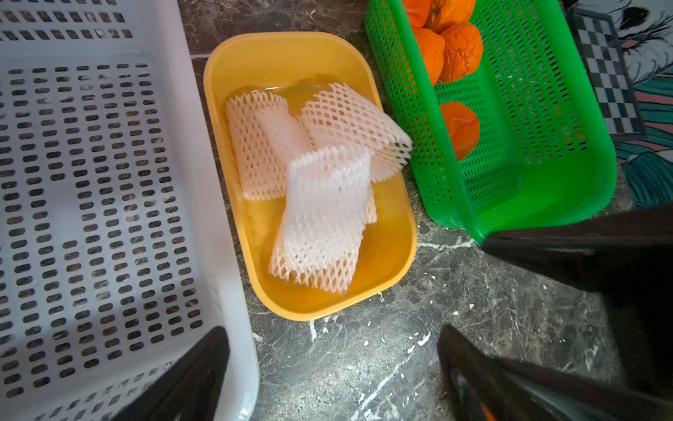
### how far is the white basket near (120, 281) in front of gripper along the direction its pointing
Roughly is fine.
10 cm

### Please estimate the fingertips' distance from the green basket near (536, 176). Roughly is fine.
41 cm

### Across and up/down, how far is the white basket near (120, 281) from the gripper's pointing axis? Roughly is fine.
19 cm to the left / 7 cm down

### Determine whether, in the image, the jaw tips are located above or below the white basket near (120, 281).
below

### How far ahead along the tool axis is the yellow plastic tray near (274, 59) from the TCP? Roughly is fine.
22 cm

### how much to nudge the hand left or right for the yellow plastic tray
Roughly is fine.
6 cm to the left

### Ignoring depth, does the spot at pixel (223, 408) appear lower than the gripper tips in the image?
yes

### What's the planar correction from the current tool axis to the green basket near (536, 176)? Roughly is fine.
31 cm to the right / 4 cm down

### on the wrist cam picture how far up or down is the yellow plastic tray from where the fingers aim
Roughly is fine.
10 cm up

